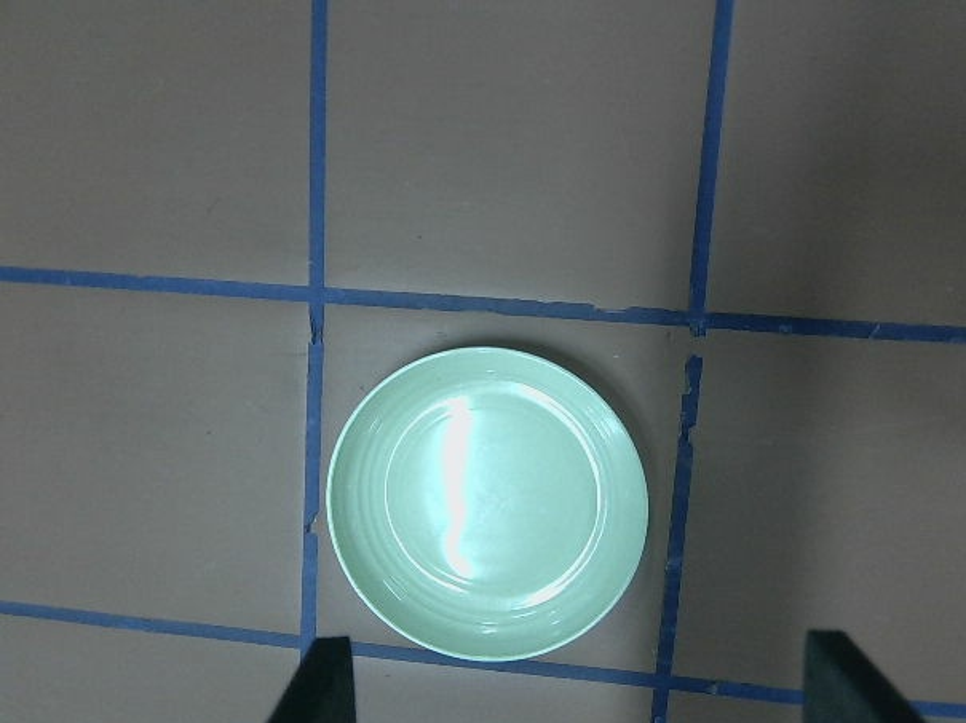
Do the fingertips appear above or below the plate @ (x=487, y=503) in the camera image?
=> below
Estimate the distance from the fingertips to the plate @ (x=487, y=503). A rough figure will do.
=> 32 cm
